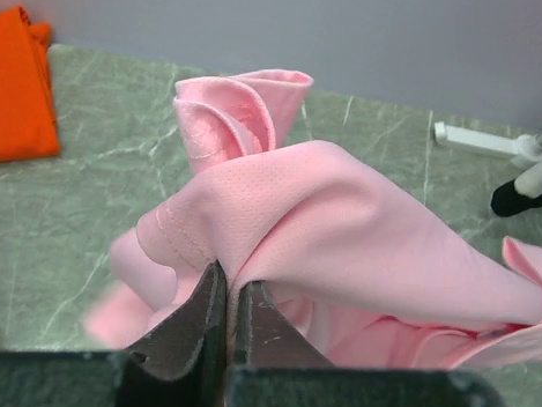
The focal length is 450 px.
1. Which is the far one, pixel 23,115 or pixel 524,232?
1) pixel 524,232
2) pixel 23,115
1
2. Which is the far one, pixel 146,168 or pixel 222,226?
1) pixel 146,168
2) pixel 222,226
1
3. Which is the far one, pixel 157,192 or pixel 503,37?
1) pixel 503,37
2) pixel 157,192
1
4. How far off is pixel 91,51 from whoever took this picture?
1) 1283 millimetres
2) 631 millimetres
2
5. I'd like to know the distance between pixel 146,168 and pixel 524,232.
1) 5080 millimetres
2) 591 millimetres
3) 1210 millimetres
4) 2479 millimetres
2
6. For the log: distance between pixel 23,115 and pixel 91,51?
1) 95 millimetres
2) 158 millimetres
2
